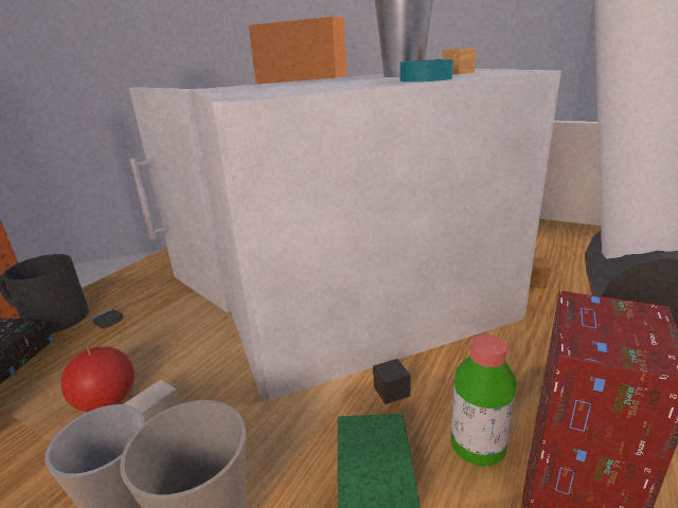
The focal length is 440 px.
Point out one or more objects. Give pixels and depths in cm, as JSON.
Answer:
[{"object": "mug", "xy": [47, 291], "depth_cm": 63.1}, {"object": "cup", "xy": [94, 451], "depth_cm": 38.8}, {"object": "cube", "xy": [391, 381], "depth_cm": 47.7}]

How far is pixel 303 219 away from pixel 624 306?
0.901 ft

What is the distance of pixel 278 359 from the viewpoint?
0.485 metres

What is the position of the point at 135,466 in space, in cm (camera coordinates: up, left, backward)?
(-16.1, 15.4, -33.2)

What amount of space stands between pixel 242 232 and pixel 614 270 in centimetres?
34.0

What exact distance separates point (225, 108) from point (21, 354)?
18.44 inches

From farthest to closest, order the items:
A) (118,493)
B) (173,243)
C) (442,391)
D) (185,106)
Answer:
(173,243)
(185,106)
(442,391)
(118,493)

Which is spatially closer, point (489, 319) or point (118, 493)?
point (118, 493)

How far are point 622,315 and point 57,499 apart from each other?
48.9 centimetres

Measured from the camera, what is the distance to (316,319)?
0.484 m

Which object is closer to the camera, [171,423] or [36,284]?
[171,423]

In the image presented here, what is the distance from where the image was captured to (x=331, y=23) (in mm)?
2110

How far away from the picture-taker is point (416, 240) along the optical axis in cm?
49.6

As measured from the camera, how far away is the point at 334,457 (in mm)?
428

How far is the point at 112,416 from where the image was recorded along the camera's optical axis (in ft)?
1.275

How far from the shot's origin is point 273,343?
47.5 cm

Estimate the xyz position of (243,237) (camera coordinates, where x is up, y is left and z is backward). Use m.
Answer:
(0.016, 0.091, -0.416)

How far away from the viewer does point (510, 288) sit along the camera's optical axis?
58.5cm
